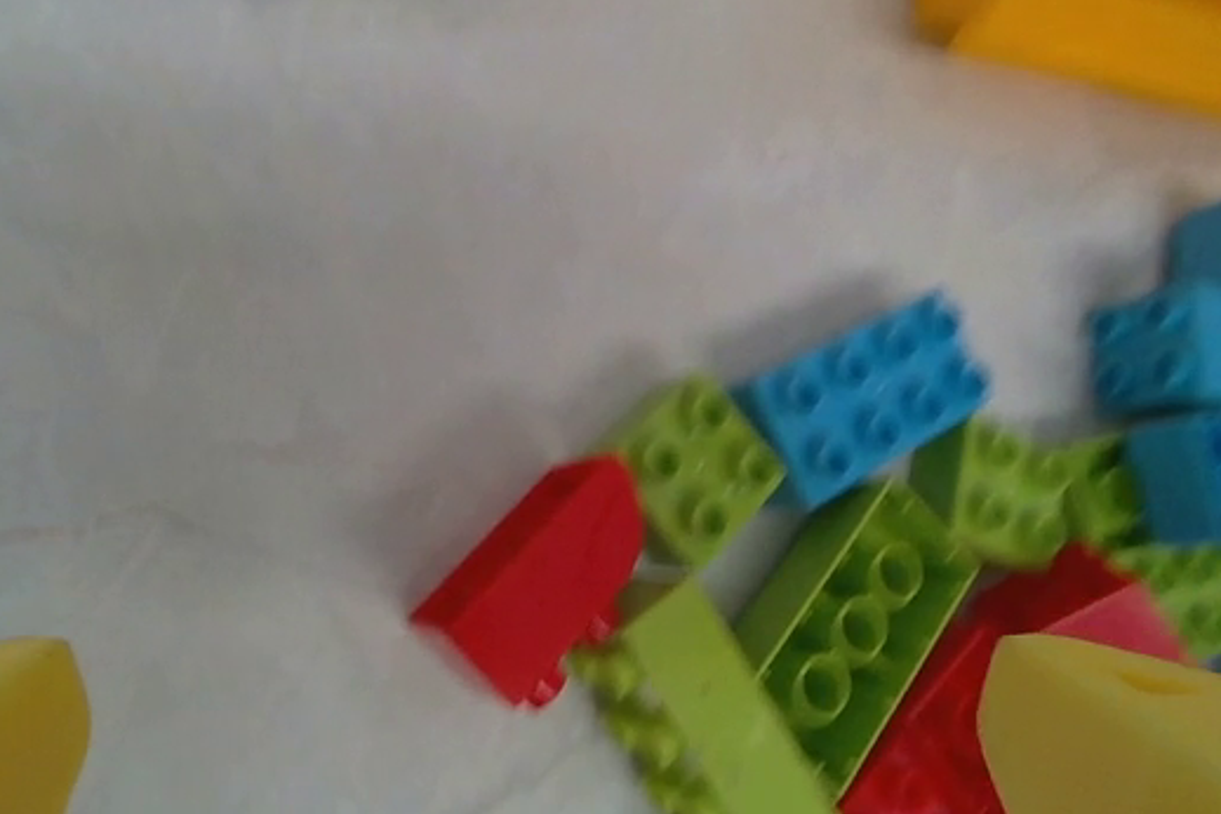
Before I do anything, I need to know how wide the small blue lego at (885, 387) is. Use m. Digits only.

0.031

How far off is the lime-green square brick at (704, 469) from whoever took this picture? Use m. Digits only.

0.199

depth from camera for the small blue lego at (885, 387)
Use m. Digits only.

0.221

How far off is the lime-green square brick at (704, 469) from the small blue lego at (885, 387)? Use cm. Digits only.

5.5

